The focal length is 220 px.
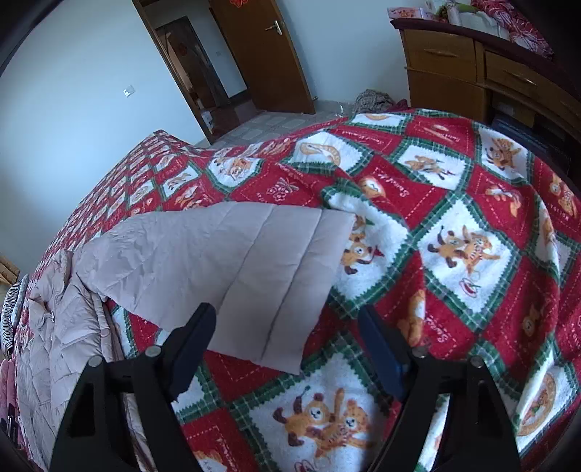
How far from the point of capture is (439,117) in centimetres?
31.1

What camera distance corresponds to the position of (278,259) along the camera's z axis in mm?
186

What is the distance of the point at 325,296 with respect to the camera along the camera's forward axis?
0.16 m

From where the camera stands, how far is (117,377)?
55 millimetres

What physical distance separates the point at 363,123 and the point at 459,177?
8.10 inches

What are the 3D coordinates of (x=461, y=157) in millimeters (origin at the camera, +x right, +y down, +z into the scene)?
(260, -132, 226)

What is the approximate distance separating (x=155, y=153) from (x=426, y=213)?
2.610 feet

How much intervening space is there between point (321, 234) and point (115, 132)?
2330mm

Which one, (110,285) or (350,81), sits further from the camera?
(350,81)

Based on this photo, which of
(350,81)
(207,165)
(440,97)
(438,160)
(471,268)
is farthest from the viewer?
(350,81)

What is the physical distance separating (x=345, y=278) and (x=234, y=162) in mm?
264

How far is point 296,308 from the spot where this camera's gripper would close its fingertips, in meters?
0.03

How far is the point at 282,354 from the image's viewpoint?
142 mm

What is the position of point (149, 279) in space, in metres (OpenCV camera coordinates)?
(-0.144, 0.034, 0.206)

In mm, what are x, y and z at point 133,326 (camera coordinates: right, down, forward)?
(-190, 99, 221)

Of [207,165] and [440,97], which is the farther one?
[440,97]

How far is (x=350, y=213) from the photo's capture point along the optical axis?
0.21 meters

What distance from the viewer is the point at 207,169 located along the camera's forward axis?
381 millimetres

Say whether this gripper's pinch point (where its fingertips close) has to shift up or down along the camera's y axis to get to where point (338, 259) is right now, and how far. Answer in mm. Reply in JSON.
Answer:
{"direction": "up", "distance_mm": 27}

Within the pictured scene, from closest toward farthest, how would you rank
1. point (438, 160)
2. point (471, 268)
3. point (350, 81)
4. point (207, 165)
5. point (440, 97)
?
point (471, 268) < point (438, 160) < point (207, 165) < point (440, 97) < point (350, 81)

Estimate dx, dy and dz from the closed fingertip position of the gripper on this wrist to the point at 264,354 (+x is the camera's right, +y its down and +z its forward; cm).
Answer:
(-1.4, 3.9, 1.5)

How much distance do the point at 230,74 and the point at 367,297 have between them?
435.1cm

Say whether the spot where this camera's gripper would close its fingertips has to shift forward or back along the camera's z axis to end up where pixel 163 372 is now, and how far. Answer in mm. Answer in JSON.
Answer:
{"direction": "back", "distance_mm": 67}

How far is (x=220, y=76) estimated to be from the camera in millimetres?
2918

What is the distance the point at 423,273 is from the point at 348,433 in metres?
0.13

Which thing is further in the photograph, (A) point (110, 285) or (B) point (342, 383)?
(A) point (110, 285)

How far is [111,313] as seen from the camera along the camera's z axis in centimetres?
24.8
